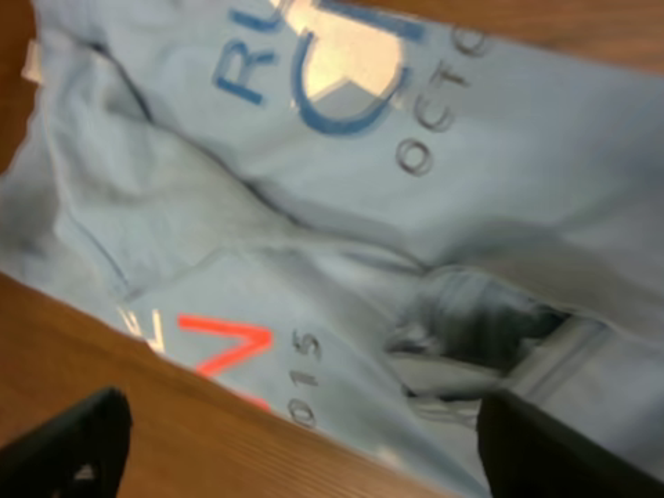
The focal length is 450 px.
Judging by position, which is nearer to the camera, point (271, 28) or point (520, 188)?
point (520, 188)

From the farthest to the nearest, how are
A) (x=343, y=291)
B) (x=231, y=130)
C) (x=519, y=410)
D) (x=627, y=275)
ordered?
(x=231, y=130)
(x=343, y=291)
(x=627, y=275)
(x=519, y=410)

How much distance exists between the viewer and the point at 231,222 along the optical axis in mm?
216

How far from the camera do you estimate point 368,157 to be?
208mm

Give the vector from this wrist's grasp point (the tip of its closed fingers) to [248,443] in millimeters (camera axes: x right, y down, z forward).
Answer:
(-40, 74, 152)

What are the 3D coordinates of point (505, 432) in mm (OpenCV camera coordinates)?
(32, 34, 85)

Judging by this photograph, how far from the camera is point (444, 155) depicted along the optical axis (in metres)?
0.194

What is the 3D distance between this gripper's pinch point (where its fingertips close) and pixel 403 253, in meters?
0.120

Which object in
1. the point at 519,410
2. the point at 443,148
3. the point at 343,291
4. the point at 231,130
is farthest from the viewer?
the point at 231,130

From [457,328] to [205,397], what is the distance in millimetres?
151

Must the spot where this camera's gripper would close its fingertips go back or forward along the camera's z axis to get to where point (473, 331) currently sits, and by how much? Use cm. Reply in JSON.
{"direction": "forward", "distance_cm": 9.7}

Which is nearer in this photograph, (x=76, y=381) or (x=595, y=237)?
(x=595, y=237)

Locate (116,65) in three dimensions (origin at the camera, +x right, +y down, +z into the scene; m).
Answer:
(-0.124, -0.105, 0.248)

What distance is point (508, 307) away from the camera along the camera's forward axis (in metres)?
0.186

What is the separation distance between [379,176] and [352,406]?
0.362 ft

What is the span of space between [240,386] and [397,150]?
14.9 centimetres

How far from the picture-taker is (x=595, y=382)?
0.176 m

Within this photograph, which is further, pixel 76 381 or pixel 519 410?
pixel 76 381

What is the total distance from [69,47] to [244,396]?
233 millimetres

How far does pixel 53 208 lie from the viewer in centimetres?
30.7

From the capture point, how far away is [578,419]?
178mm

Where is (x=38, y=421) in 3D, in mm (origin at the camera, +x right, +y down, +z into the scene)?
(-227, 133, 331)

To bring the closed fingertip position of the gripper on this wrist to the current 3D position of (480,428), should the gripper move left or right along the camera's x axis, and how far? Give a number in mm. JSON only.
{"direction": "right", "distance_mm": 38}

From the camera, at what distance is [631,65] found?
0.166m

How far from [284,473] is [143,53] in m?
0.245

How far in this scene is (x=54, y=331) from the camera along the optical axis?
0.315m

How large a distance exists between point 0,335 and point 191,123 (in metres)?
0.257
